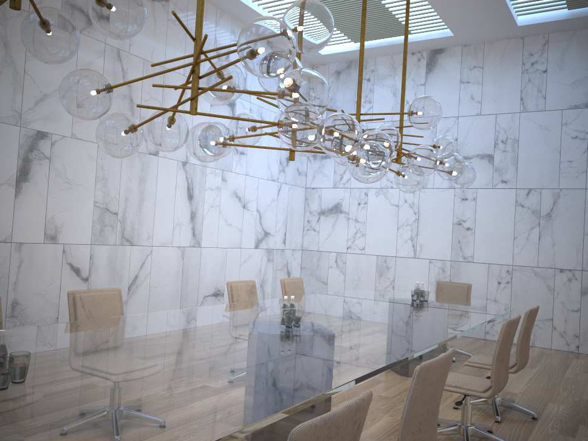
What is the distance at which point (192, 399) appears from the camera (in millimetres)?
2088

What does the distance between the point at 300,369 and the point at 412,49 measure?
325 inches

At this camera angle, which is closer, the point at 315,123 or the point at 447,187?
the point at 315,123

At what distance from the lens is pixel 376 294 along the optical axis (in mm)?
6722

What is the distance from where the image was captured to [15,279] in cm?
583

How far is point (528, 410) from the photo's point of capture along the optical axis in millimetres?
4817

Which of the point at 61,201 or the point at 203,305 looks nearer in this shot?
the point at 61,201

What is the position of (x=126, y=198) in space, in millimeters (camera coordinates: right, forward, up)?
(-2190, 7060, 290)

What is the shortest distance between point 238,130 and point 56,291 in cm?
339

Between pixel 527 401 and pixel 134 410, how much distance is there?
462 centimetres

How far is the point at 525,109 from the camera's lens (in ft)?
28.7

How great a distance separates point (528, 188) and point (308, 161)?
419 cm

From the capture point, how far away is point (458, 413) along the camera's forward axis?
4811mm

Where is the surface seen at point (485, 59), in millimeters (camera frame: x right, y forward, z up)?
(3245, 9142, 2729)

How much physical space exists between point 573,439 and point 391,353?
2.25 metres

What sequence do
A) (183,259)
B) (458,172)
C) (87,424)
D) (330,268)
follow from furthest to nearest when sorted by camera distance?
(330,268) > (183,259) > (458,172) > (87,424)

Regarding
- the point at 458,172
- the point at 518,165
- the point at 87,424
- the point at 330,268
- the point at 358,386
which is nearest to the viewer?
the point at 87,424

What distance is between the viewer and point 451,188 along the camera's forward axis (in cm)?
934

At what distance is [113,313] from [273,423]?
155cm

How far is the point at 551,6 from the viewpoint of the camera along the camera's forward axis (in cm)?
789

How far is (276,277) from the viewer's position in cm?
1010

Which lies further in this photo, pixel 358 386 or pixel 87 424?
pixel 358 386

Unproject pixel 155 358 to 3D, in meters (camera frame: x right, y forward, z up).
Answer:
(-0.70, 2.73, -0.70)
